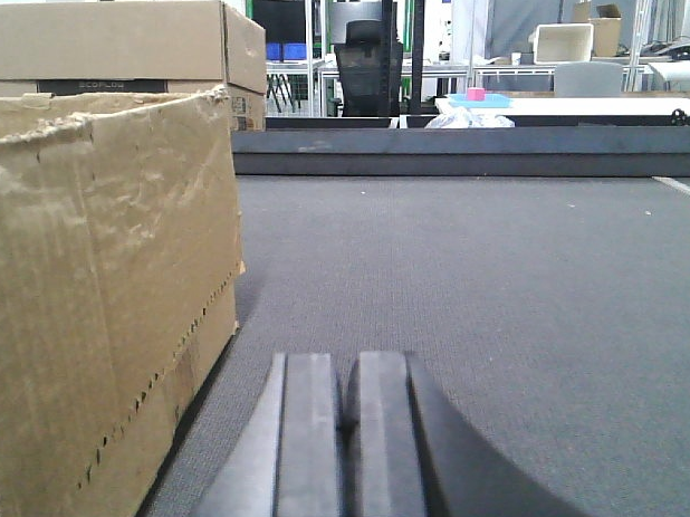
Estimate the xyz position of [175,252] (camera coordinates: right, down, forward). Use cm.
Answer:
(-9.6, -0.3, 31.6)

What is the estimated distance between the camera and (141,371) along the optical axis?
0.276m

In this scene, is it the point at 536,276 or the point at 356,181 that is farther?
the point at 356,181

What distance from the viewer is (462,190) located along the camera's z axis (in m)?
0.835

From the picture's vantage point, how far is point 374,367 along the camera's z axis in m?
0.105

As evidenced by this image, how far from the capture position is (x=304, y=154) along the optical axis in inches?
40.22

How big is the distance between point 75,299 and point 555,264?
49.9 centimetres

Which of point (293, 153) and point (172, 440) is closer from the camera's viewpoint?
point (172, 440)

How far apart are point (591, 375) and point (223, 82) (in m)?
0.840

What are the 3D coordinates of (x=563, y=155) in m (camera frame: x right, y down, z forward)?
(0.365, -0.172, 0.929)

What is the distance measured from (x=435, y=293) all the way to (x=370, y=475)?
1.450 feet

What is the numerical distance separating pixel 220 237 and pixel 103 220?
213mm

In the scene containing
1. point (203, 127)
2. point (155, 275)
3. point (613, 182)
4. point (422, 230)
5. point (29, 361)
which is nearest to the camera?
point (29, 361)

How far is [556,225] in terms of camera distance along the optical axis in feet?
2.307

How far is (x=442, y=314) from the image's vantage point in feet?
1.554

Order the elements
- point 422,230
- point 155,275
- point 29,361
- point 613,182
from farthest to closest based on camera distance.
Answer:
point 613,182
point 422,230
point 155,275
point 29,361

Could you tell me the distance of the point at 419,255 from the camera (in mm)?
604

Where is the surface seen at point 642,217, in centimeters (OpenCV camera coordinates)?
(39.7, -5.6, 74.8)

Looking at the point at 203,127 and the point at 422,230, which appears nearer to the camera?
the point at 203,127

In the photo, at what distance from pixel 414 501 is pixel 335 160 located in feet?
3.168

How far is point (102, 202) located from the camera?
228mm

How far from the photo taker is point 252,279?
64.3cm

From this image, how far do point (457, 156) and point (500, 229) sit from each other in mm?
307
